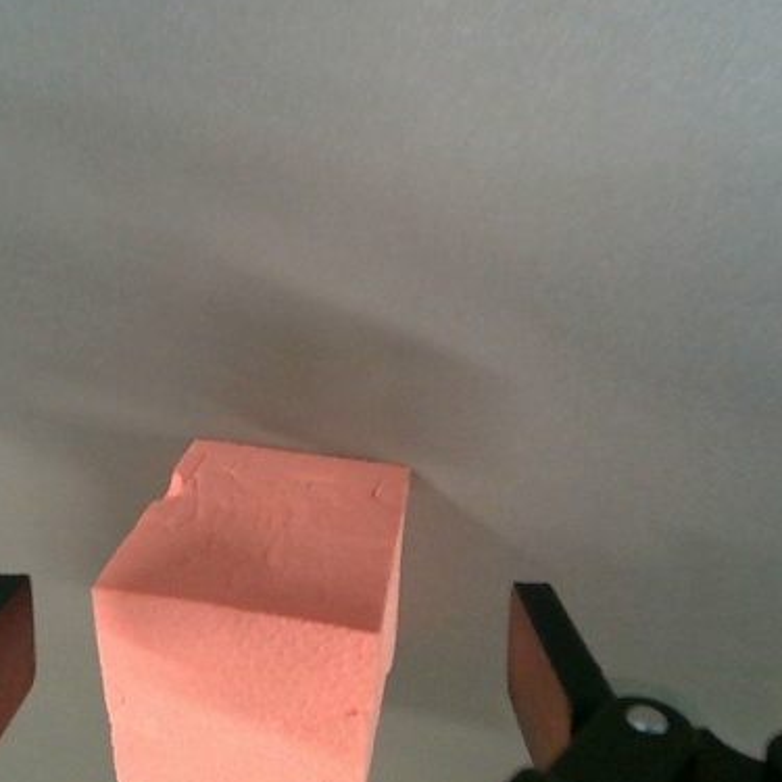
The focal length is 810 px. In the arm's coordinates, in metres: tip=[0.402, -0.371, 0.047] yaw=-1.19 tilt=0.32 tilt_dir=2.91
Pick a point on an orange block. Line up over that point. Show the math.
Orange block: at (255, 647)
Going straight down, the gripper lands at: (272, 627)
Gap right in the image ≈ -0.001 m
Gap up in the image ≈ 0.003 m
Image right, in the arm's axes = (cos(yaw), sin(yaw)) = (cos(-1.19), sin(-1.19)) = (0.372, -0.928)
Image up, in the arm's axes = (-sin(yaw), cos(yaw)) = (0.928, 0.372)
Move = gap right × image right + gap up × image up = -0.001 × (0.372, -0.928) + 0.003 × (0.928, 0.372) = (0.002, 0.002) m
Target = tip + move = (0.402, -0.371) + (0.002, 0.002) = (0.404, -0.369) m
Length of the move = √(0.002² + 0.002²) = 0.003 m
Lined up already (within 0.02 m)? 0.003 < 0.02, so yes
